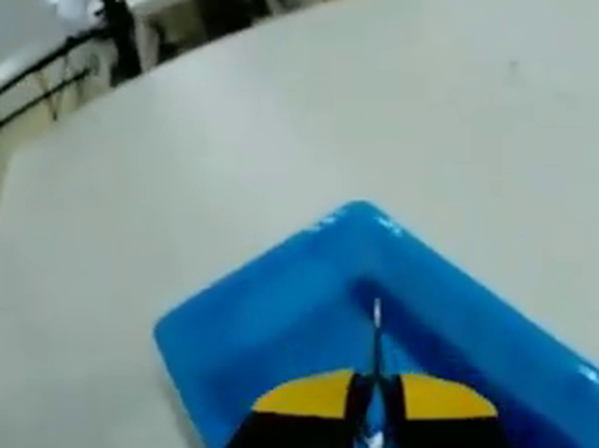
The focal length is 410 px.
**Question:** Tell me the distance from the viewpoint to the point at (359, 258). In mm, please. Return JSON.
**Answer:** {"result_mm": 219}

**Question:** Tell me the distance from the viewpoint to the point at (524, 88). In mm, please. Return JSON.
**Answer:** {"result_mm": 349}

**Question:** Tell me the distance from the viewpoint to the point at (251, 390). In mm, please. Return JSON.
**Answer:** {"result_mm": 197}

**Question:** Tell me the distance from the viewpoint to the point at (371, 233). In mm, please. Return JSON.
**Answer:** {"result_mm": 203}

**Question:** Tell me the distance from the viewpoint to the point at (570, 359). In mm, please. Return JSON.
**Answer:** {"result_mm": 118}

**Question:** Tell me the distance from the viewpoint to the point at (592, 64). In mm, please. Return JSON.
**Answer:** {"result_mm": 358}

